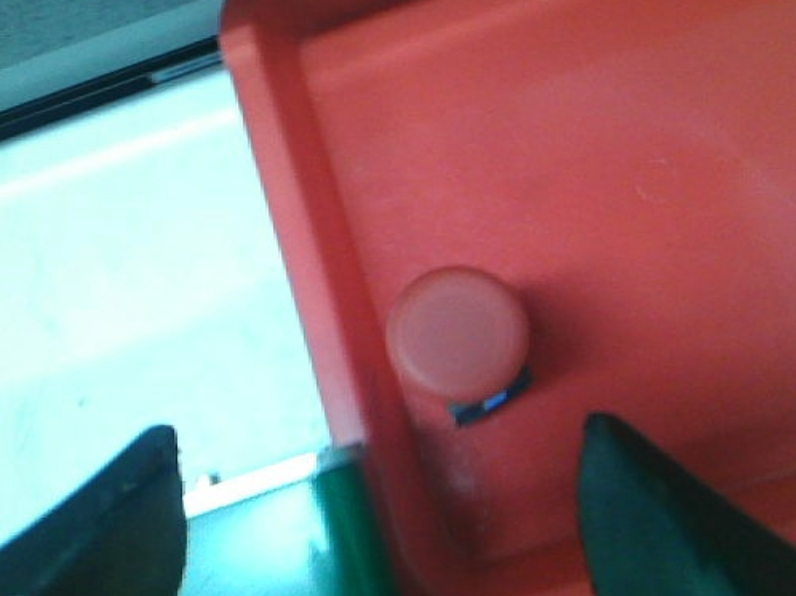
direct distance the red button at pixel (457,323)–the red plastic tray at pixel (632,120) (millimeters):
132
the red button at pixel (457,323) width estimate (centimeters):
3.7
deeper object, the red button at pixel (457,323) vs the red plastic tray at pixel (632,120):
red plastic tray
